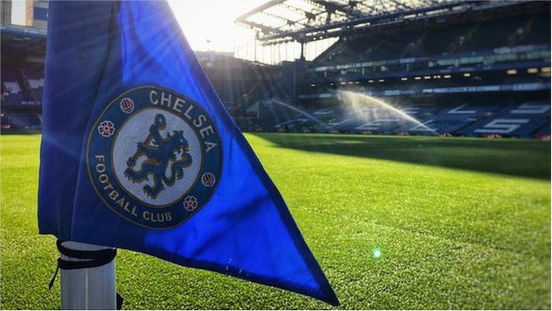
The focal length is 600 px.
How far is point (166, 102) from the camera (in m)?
0.57
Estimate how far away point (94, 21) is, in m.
0.58
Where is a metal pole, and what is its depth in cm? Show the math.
Pixel: (87, 283)
Edge pixels: (71, 241), (96, 309)
Size in pixels = sqrt((96 - 71)^2 + (309 - 241)^2) = 72 px
Real size ≈ 7.5 cm
Distance = focal length * real size / size in pixels = 600 * 7.5 / 72 = 62.5 cm
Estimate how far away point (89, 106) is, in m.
0.58
